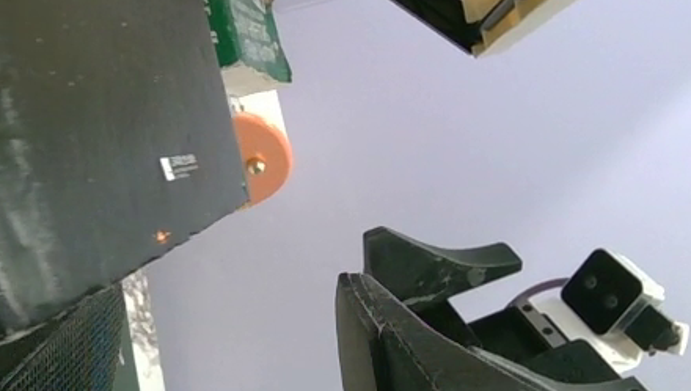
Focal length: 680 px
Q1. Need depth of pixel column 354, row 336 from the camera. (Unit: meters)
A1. 0.134 meters

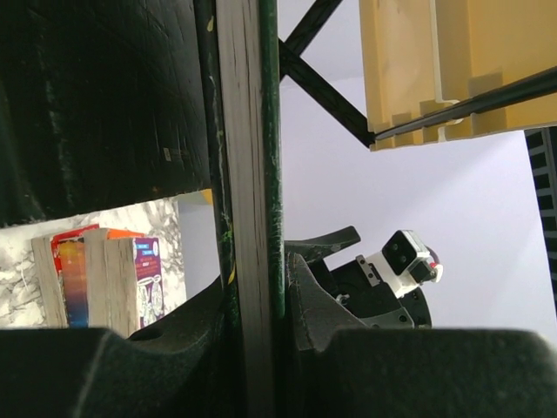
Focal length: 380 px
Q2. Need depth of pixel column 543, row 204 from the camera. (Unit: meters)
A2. 2.622 meters

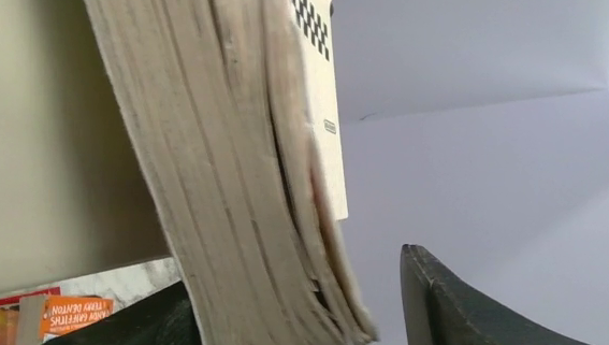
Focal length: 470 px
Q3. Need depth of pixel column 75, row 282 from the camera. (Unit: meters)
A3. 0.703 meters

